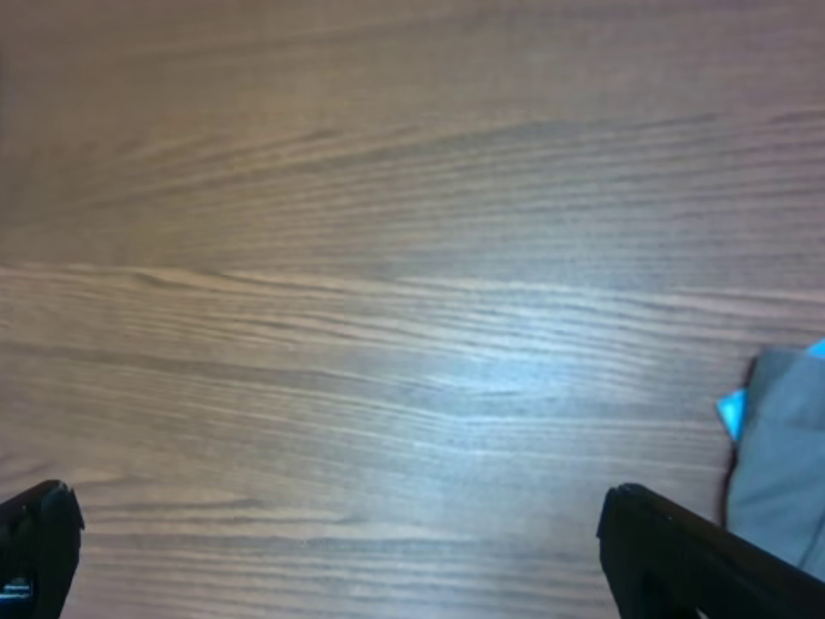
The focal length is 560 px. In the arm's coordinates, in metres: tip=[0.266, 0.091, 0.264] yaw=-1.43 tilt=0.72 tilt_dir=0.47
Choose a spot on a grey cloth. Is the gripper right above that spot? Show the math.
Grey cloth: pixel (812, 487)
Spot straight below the gripper: (459, 467)
Gap right in the picture ≈ 0.184 m
Gap up in the picture ≈ -0.008 m
Picture right, in the arm's axes = (cos(yaw), sin(yaw)) = (cos(-1.43), sin(-1.43)) = (0.140, -0.990)
Picture up, in the arm's axes = (-sin(yaw), cos(yaw)) = (0.990, 0.140)
Move = gap right * picture right + gap up * picture up = 0.184 * (0.140, -0.990) + (-0.008) * (0.990, 0.140) = (0.018, -0.183) m
New position = tip + move = (0.266, 0.091) + (0.018, -0.183) = (0.284, -0.092) m
Distance to move = sqrt(0.018^2 + (-0.183)^2) = 0.184 m
Lined up (within 0.02 m)? 0.184 >= 0.02, so no
